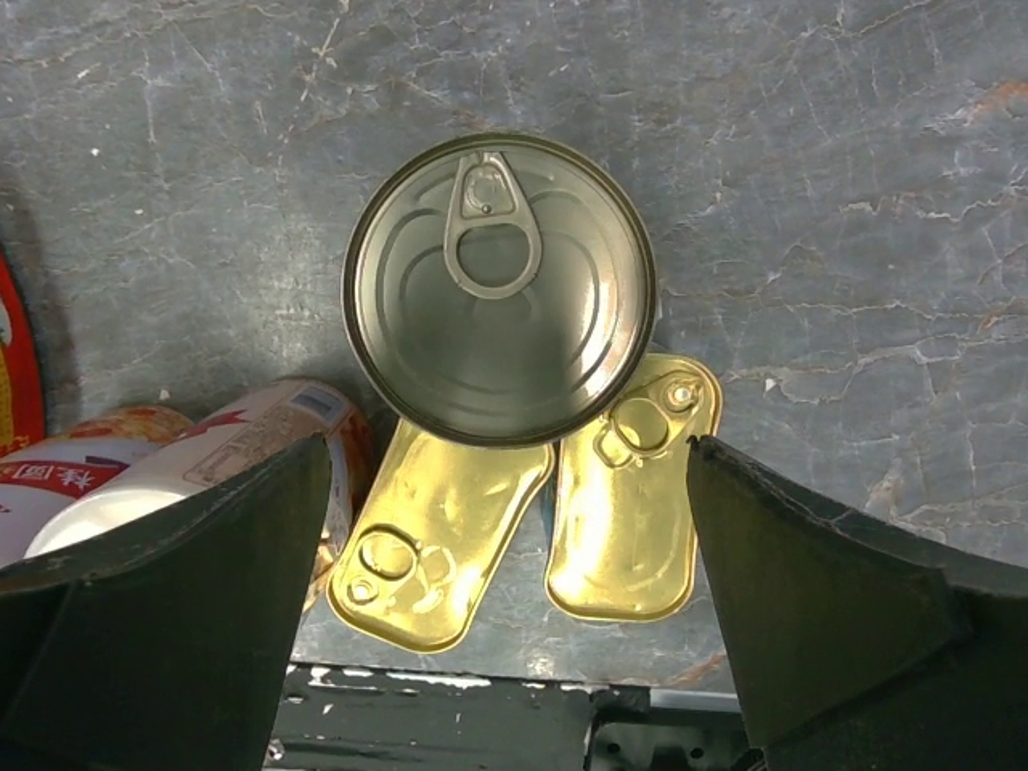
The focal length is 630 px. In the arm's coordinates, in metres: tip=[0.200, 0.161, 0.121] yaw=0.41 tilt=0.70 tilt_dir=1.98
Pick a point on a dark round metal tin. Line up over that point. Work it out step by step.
Dark round metal tin: pixel (490, 360)
Spot straight below the gripper: (506, 450)
Error right in the picture ≈ -0.004 m
Error up in the picture ≈ 0.023 m
Picture right, in the arm's axes = (cos(yaw), sin(yaw)) = (cos(0.41), sin(0.41)) = (0.917, 0.399)
Picture up, in the arm's axes = (-sin(yaw), cos(yaw)) = (-0.399, 0.917)
Move = error right * picture right + error up * picture up = -0.004 * (0.917, 0.399) + 0.023 * (-0.399, 0.917) = (-0.013, 0.019) m
New position = tip + move = (0.200, 0.161) + (-0.013, 0.019) = (0.187, 0.180) m
Distance to move = sqrt((-0.013)^2 + 0.019^2) = 0.023 m
Lined up before the move (within 0.02 m)? 0.023 >= 0.02, so no
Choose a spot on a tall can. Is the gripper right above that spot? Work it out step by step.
Tall can: pixel (55, 473)
Spot straight below the gripper: (506, 450)
Error right in the picture ≈ -0.137 m
Error up in the picture ≈ -0.017 m
Picture right, in the arm's axes = (cos(yaw), sin(yaw)) = (cos(0.41), sin(0.41)) = (0.917, 0.399)
Picture up, in the arm's axes = (-sin(yaw), cos(yaw)) = (-0.399, 0.917)
Move = error right * picture right + error up * picture up = -0.137 * (0.917, 0.399) + (-0.017) * (-0.399, 0.917) = (-0.119, -0.070) m
New position = tip + move = (0.200, 0.161) + (-0.119, -0.070) = (0.081, 0.091) m
Distance to move = sqrt((-0.119)^2 + (-0.070)^2) = 0.138 m
Lined up (within 0.02 m)? 0.138 >= 0.02, so no
